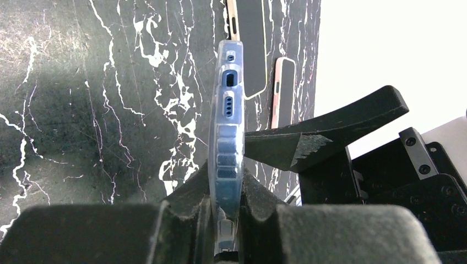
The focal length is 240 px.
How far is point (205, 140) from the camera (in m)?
0.29
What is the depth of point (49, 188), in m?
0.16
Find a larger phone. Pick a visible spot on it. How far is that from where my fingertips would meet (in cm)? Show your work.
Where the fingertips would meet: at (225, 162), depth ≈ 14.9 cm
Larger phone: at (227, 117), depth ≈ 8.8 cm
Forward = object depth - fingertip depth = 8.8 - 14.9 = -6.1 cm
Right of the fingertips ≈ 0.2 cm
Down from the fingertips ≈ -2.4 cm
Straight-line distance = √(forward² + right² + down²) = √((-6.1)² + 0.2² + (-2.4)²) = 6.6 cm
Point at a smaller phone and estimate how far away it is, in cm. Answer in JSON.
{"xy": [284, 74], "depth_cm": 43.2}
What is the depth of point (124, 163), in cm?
20.3
